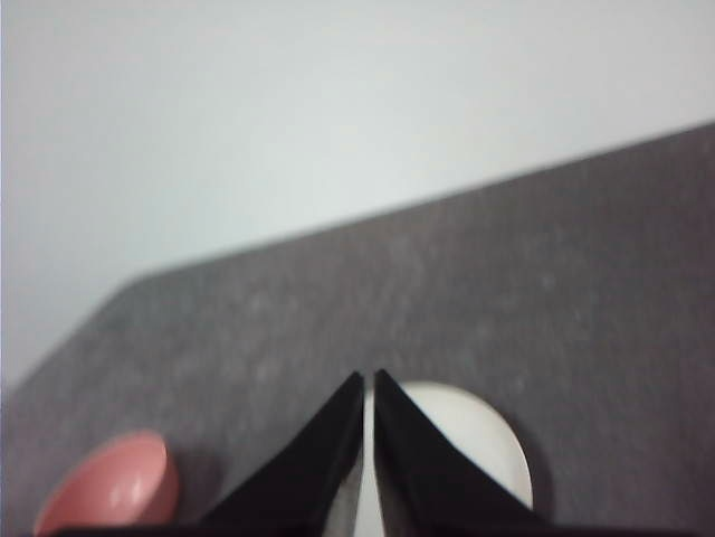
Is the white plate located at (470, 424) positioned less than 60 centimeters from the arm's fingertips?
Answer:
yes
